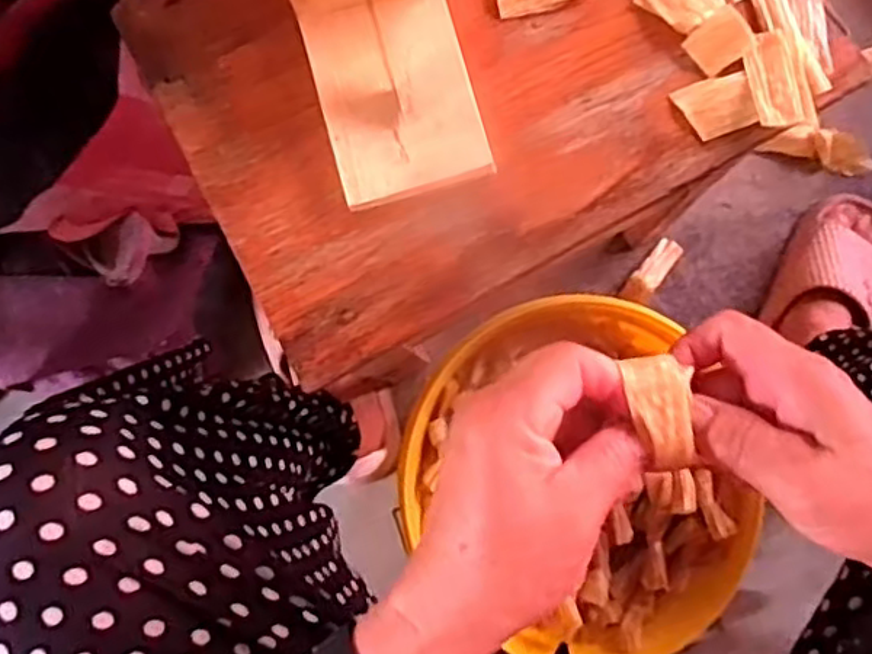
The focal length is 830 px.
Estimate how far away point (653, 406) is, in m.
0.32
